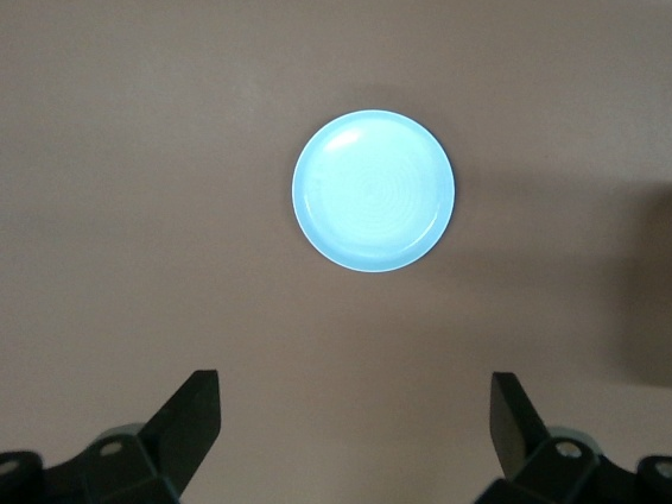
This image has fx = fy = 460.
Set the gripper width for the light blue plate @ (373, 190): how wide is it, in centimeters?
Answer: ~18.6 centimeters
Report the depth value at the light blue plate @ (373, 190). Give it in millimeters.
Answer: ~539 millimeters
